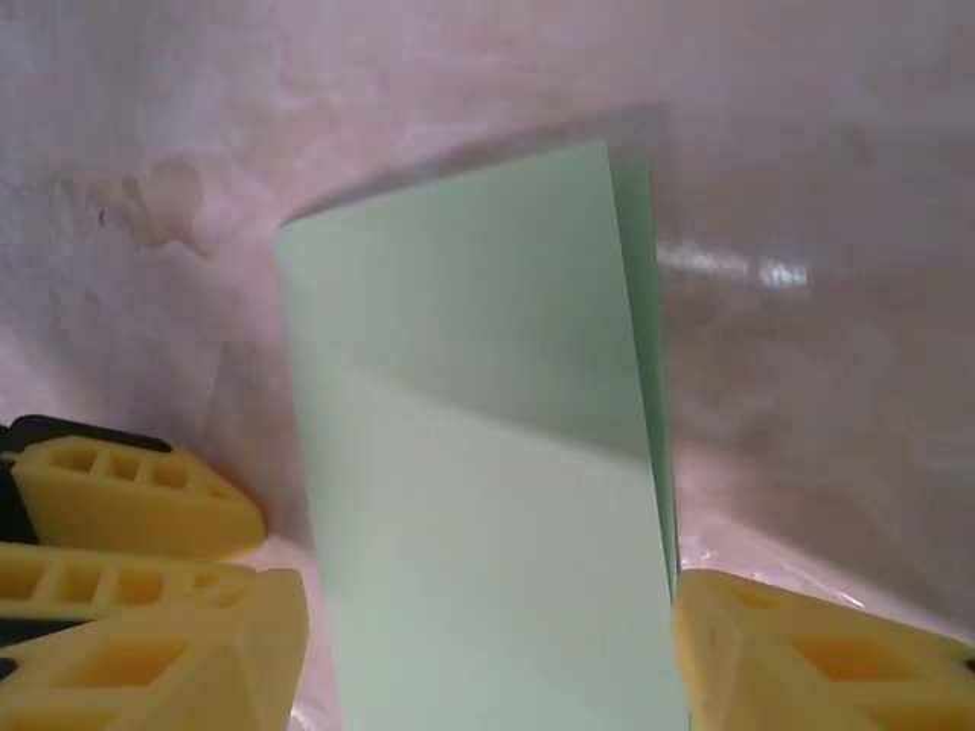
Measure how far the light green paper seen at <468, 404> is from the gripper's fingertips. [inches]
1.8 inches
